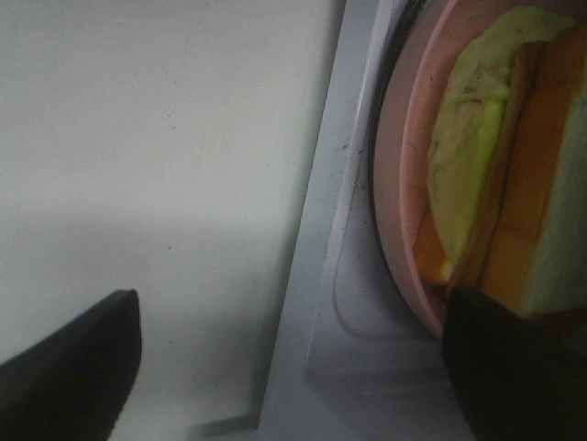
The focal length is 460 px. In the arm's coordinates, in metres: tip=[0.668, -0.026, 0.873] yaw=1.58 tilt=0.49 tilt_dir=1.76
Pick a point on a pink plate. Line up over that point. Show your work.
Pink plate: pixel (396, 170)
Spot straight below the gripper: (172, 205)
Error right in the image ≈ 0.068 m
Error up in the image ≈ 0.026 m
Image right, in the arm's axes = (cos(yaw), sin(yaw)) = (cos(1.58), sin(1.58)) = (-0.009, 1.000)
Image up, in the arm's axes = (-sin(yaw), cos(yaw)) = (-1.000, -0.009)
Move = error right · image right + error up · image up = 0.068 · (-0.009, 1.000) + 0.026 · (-1.000, -0.009) = (-0.027, 0.068) m
Goal = tip + move = (0.668, -0.026) + (-0.027, 0.068) = (0.641, 0.042) m
Distance to move = √((-0.027)² + 0.068²) = 0.073 m
Lined up before moving (within 0.02 m)? 0.073 ≥ 0.02, so no
